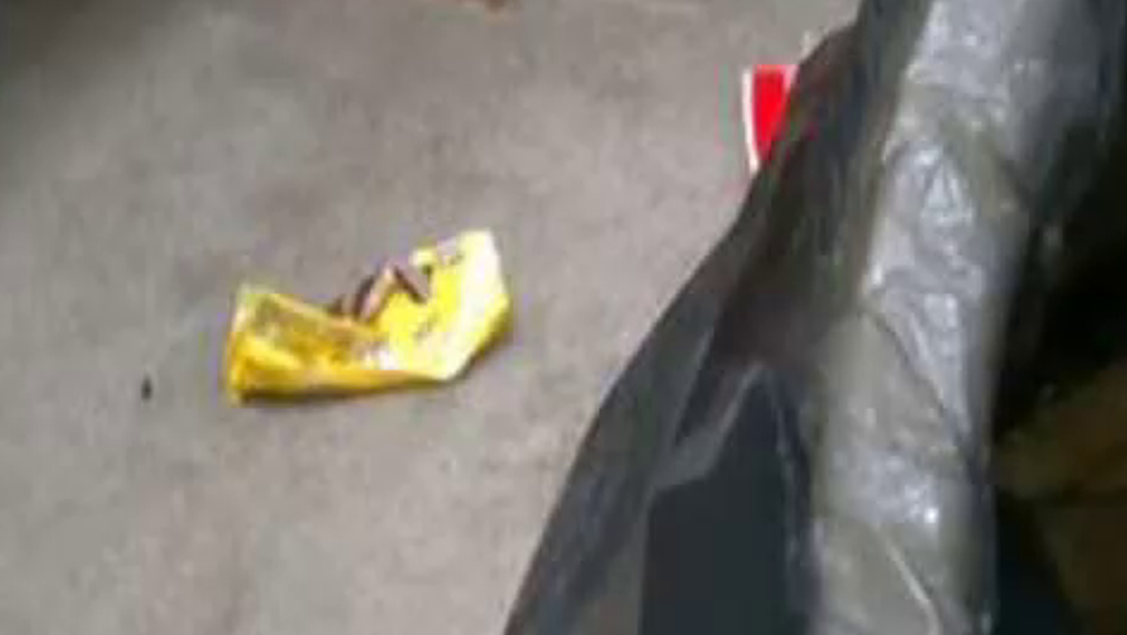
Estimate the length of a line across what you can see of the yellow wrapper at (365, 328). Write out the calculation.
Physical span ~ 18.3 cm
Edges: (226, 362), (507, 295)
Span in pixels = sqrt((507 - 226)**2 + (362 - 295)**2) = 289 px
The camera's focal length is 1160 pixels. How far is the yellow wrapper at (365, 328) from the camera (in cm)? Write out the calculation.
Distance from the camera = focal length * physical span / span in pixels = 1160 * 18.3 / 289 = 73.5 cm
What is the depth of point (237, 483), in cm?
70.3
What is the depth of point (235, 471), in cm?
71.1
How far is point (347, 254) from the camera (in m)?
0.849
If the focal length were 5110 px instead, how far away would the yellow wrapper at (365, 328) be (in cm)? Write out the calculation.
Distance from the camera = focal length * physical span / span in pixels = 5110 * 18.3 / 289 = 323.6 cm
